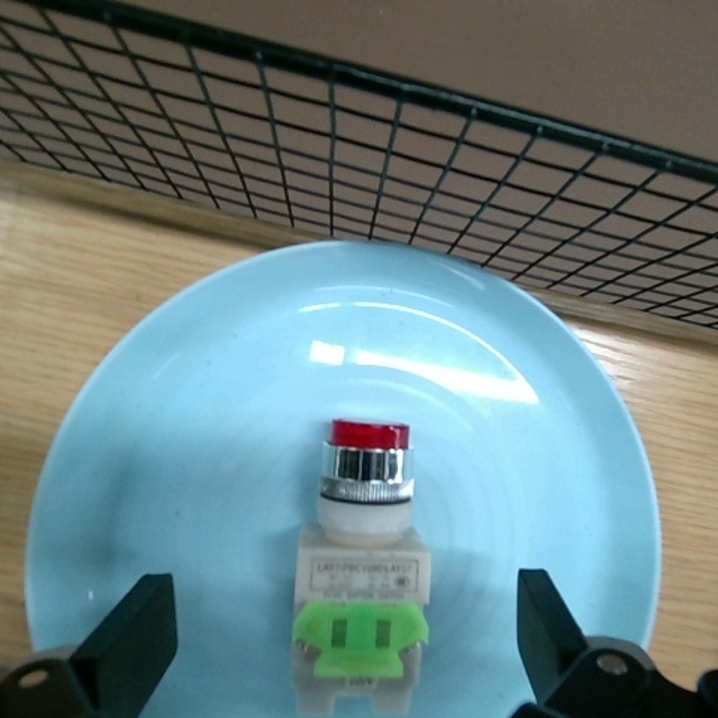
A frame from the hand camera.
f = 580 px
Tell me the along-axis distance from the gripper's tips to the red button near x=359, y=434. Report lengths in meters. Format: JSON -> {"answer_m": 0.008}
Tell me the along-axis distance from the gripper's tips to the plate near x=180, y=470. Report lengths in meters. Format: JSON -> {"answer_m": 0.018}
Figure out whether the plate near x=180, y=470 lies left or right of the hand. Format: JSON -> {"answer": "left"}
